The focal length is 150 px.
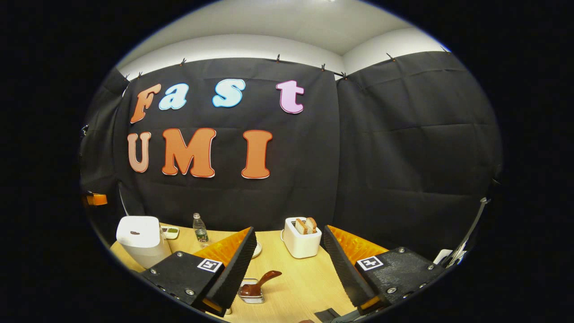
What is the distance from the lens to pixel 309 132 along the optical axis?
0.888 meters

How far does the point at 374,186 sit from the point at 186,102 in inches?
49.98

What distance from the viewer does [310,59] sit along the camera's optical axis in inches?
48.10

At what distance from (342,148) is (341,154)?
0.180ft

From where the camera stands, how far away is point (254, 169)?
2.634 feet

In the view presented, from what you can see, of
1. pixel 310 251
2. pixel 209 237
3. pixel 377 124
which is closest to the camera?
pixel 310 251

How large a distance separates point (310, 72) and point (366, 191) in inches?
40.64

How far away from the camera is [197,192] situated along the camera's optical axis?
0.713m

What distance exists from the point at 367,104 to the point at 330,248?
975 mm

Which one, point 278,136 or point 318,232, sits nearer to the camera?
point 318,232

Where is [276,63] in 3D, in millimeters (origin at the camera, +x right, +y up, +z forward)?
(-86, 828, 801)

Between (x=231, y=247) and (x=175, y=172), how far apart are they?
84.3 cm

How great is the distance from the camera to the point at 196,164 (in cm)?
70.2

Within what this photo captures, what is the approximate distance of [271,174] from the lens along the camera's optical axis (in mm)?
833

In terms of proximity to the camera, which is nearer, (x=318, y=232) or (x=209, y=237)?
(x=318, y=232)

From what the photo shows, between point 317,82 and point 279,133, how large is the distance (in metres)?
0.576

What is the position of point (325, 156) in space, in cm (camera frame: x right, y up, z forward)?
(24.4, 5.8, 92.2)

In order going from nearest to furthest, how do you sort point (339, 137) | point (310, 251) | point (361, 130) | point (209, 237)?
1. point (310, 251)
2. point (209, 237)
3. point (361, 130)
4. point (339, 137)

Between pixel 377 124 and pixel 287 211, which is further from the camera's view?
pixel 287 211

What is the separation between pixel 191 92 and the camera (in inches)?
25.60

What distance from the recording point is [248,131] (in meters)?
0.780

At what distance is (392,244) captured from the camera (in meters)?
0.492

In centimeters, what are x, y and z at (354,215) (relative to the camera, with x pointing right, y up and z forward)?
(41.3, -36.3, 77.5)
